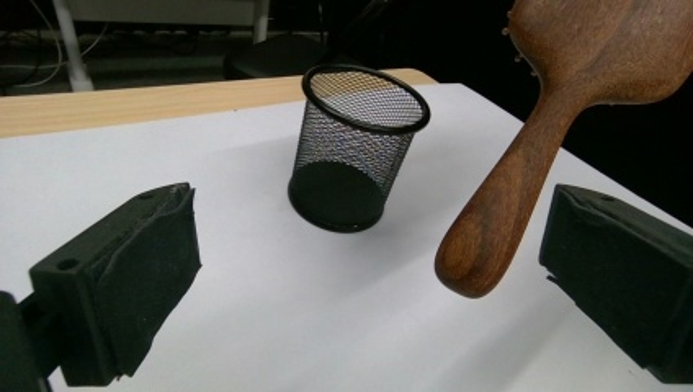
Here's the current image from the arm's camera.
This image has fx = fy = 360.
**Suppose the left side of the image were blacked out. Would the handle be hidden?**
no

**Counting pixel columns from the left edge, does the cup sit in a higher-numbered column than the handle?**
no

